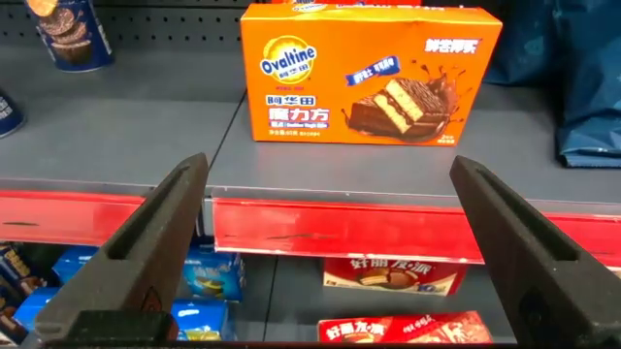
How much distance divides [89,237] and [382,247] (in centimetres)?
22.8

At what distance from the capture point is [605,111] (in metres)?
0.26

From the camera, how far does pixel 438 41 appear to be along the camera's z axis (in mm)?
233

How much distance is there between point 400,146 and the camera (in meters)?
0.28

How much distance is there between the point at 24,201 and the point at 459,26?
345 millimetres

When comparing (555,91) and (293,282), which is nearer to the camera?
(555,91)

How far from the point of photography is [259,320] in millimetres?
560

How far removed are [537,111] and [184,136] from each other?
35.9cm

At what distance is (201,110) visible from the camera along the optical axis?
0.32 m

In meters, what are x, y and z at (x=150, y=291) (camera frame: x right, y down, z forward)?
(-0.038, 0.028, 0.076)

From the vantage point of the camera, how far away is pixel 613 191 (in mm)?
236

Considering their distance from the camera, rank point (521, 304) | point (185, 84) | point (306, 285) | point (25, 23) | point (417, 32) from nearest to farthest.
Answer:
point (521, 304)
point (417, 32)
point (185, 84)
point (25, 23)
point (306, 285)

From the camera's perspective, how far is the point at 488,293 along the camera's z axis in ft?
1.99

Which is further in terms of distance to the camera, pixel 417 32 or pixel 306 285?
pixel 306 285

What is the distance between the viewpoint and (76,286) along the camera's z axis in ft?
0.22

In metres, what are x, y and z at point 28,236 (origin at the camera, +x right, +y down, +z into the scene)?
(-0.221, 0.049, 0.247)

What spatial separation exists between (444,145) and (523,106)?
139mm

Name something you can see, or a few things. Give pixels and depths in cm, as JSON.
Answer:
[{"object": "orange box", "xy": [369, 72], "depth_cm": 24.6}]
